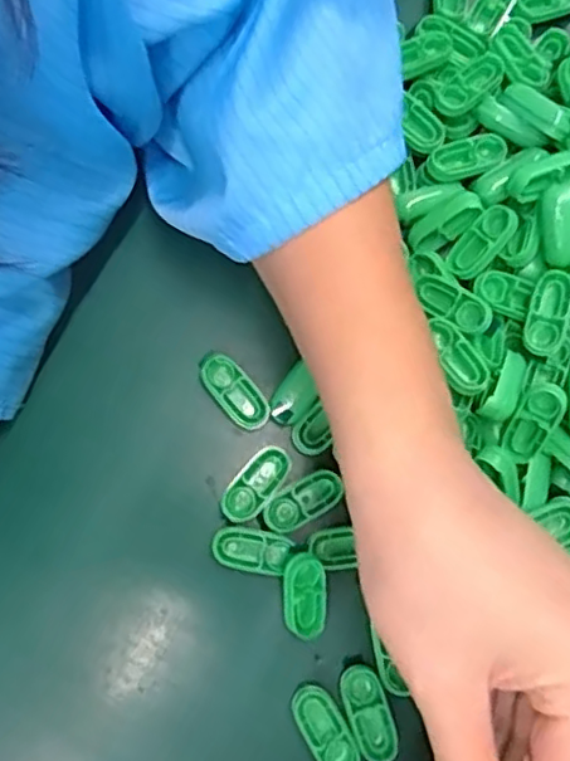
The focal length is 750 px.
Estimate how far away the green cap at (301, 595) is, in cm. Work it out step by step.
Edge pixels: (304, 551), (304, 640)
Actual size ≈ 3.4 cm
Size in pixels = 640 − 551 = 89 px
Distance = focal length × actual size ÷ size in pixels = 750 × 3.4 ÷ 89 = 28.7 cm
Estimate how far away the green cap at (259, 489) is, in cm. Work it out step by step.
Edge pixels: (284, 450), (227, 521)
Actual size ≈ 3.7 cm
Size in pixels = √((284 − 227)² + (521 − 450)²) = 91 px
Distance = focal length × actual size ÷ size in pixels = 750 × 3.7 ÷ 91 = 30.5 cm
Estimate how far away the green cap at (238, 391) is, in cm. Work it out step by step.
Edge pixels: (204, 356), (262, 426)
Actual size ≈ 3.8 cm
Size in pixels = √((262 − 204)² + (426 − 356)²) = 91 px
Distance = focal length × actual size ÷ size in pixels = 750 × 3.8 ÷ 91 = 31.3 cm
